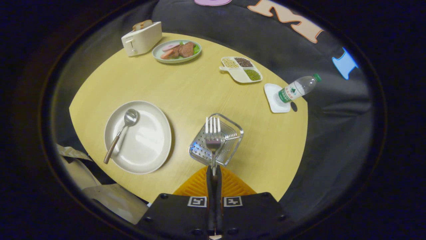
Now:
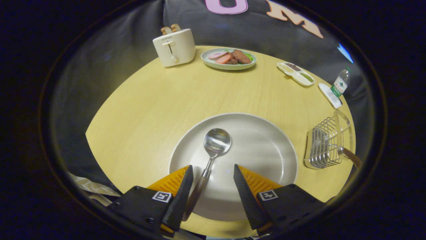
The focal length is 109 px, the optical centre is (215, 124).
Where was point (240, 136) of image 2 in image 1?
[143, 116]
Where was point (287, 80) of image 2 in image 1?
[222, 75]
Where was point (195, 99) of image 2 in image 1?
[132, 87]
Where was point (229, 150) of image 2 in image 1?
[136, 123]
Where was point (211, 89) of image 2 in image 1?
[145, 80]
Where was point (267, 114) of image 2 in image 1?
[171, 103]
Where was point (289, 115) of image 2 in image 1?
[192, 106]
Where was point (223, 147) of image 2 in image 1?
[131, 121]
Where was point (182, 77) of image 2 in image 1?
[135, 66]
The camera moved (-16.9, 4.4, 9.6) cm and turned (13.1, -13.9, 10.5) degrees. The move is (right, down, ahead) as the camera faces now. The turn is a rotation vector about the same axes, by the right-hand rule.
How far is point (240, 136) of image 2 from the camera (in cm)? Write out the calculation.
Match in image 1: (143, 116)
Lens distortion: too large to triangulate
Estimated depth ≈ 19.1 cm
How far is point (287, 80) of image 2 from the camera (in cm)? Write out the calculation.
Match in image 1: (222, 75)
Lens distortion: too large to triangulate
Estimated depth ≈ 28.1 cm
